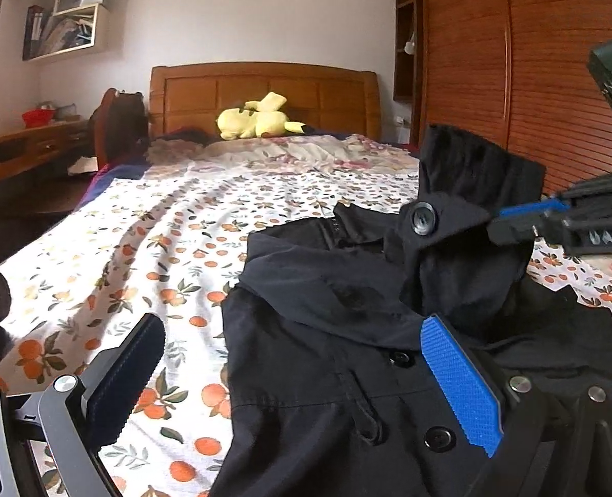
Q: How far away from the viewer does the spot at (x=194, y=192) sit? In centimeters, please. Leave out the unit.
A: 82.4
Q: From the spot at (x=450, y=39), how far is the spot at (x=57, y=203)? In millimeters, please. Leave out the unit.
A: 2023
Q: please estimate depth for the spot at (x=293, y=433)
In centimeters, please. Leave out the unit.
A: 20.5
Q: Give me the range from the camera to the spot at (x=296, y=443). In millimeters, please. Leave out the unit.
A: 193
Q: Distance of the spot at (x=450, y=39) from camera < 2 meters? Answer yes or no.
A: Yes
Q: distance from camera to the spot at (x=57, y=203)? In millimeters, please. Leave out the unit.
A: 944
